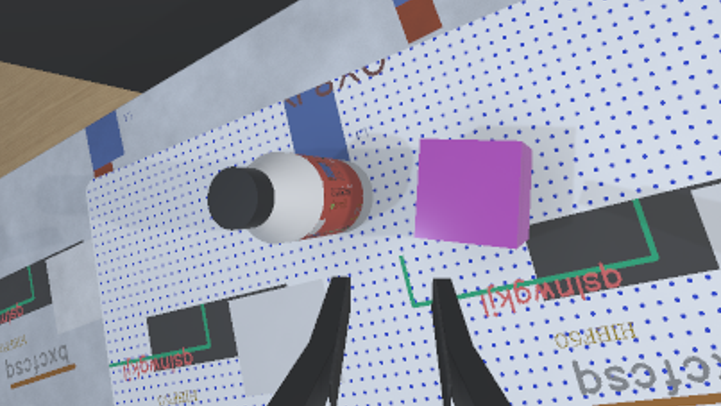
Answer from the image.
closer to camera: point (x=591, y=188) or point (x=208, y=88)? point (x=591, y=188)
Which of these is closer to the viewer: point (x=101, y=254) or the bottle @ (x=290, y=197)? the bottle @ (x=290, y=197)
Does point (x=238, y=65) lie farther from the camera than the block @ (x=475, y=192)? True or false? true
